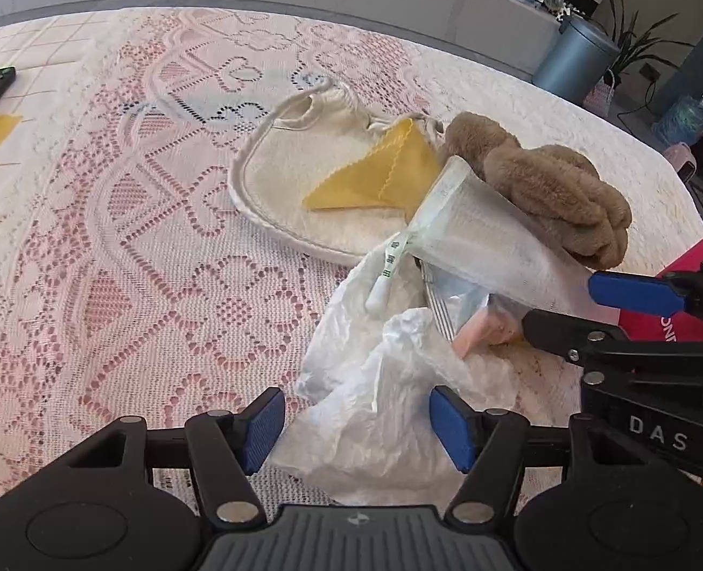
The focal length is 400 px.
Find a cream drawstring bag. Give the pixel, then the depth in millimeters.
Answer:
(302, 172), 237 millimeters

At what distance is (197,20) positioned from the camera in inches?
12.68

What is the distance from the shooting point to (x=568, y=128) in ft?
1.346

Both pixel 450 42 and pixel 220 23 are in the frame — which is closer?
pixel 220 23

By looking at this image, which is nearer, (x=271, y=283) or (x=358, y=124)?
(x=271, y=283)

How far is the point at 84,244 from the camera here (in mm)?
182

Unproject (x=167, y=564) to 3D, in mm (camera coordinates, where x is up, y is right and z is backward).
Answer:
(-41, -28, -44)

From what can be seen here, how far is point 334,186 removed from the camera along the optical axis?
0.721 ft

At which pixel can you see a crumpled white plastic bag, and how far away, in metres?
(382, 403), 0.129 metres

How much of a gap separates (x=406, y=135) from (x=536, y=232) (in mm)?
86

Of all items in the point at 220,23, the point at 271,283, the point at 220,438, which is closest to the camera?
the point at 220,438

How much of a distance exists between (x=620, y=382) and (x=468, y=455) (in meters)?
0.059

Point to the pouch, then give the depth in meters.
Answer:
(490,242), 0.185 meters

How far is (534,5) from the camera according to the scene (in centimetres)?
127.4

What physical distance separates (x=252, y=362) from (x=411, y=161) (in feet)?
0.436

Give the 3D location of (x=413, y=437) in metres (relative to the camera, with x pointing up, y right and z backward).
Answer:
(-0.053, 0.022, -0.132)

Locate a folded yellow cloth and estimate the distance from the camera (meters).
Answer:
(382, 177), 0.215 meters

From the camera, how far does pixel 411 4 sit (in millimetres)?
1259

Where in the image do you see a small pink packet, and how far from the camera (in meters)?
(479, 333), 0.179 meters

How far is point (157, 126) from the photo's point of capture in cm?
23.6

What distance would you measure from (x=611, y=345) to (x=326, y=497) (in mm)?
129

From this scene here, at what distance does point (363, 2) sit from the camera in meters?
1.252
